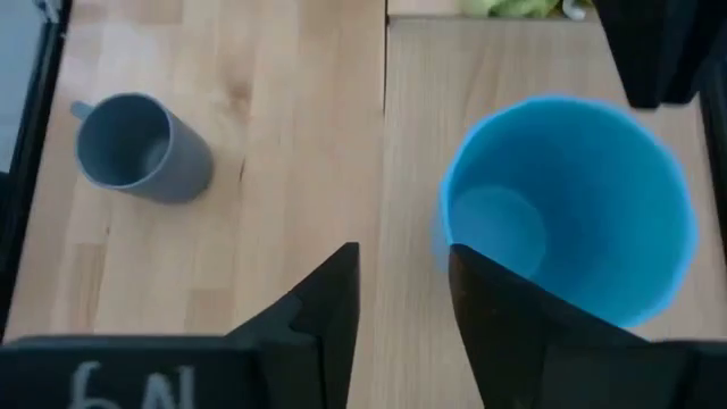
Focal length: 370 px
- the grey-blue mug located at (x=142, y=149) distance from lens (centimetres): 37.9
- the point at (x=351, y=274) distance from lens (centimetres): 9.1
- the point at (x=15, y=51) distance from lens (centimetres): 43.4
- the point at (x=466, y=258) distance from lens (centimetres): 9.6
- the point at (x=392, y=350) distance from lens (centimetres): 21.1
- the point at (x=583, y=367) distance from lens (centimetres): 4.8
